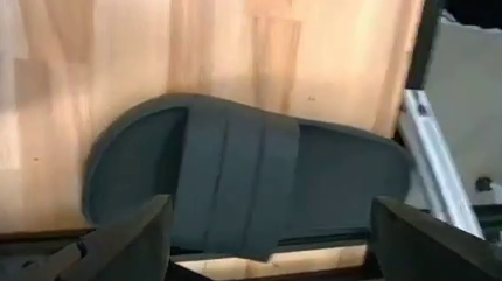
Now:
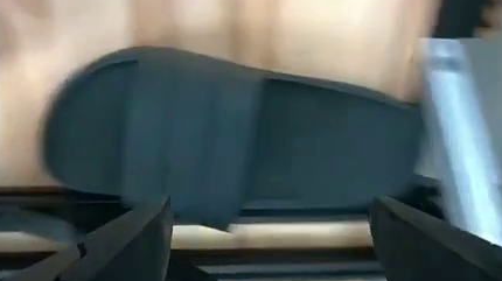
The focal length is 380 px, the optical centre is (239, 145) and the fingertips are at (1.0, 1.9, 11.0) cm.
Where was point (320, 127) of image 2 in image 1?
[336, 167]
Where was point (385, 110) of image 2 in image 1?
[384, 151]
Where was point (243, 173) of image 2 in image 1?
[282, 208]
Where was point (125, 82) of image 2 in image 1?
[169, 126]
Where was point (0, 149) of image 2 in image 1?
[29, 194]
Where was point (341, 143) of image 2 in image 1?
[352, 181]
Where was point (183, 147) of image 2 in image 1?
[232, 186]
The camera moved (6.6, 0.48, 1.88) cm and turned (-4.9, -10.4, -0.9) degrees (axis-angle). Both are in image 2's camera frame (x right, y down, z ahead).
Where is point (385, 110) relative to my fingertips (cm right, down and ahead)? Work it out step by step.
Match in image 1: (384, 151)
Lens distortion: small
Corrected for the turn = (384, 151) rotated by (4.9, 10.4, 0.9) degrees = (471, 120)
Shift in x = 471 - 385 = 86 px
Pixels from centre = 471 - 239 = 232 px
Depth = (focal length * move right - pixels from centre * move ahead) / shift = (380 * 6.6 - 232 * 1.88) / 86 = (2508 - 436.16) / 86 = 2071.84 / 86 = 24.1 cm
Right of the camera ~ 9.4 cm
Down from the camera ~ -2.3 cm
From the fingertips = (right, down, depth) - fingertips = (9.4, -2.3, 24.1) - (1.0, 1.9, 11.0) = (8.4, -4.2, 13.1) cm
If I closed now, would that point be between the fingertips? no
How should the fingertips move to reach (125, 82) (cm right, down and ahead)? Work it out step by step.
Match in image 1: (169, 126)
Lens distortion: small
Corrected for the turn = (169, 126) rotated by (4.9, 10.4, 0.9) degrees = (239, 93)
Shift in x = 239 - 125 = 114 px
Pixels from centre = 239 - 239 = 0 px
Depth = (focal length * move right - pixels from centre * move ahead) / shift = (380 * 6.6 - 0 * 1.88) / 114 = (2508 - 0) / 114 = 2508 / 114 = 22.0 cm
Right of the camera = (x - centre x) * depth / focal length = (125 - 239) * 22.0 / 380 = -6.6 cm
Down from the camera = (y - centre y) * depth / focal length = (82 - 145) * 22.0 / 380 = -3.6 cm
From the fingertips = (right, down, depth) - fingertips = (-6.6, -3.6, 22.0) - (1.0, 1.9, 11.0) = (-7.6, -5.5, 11.0) cm
If I closed now, would that point be between the fingertips? no
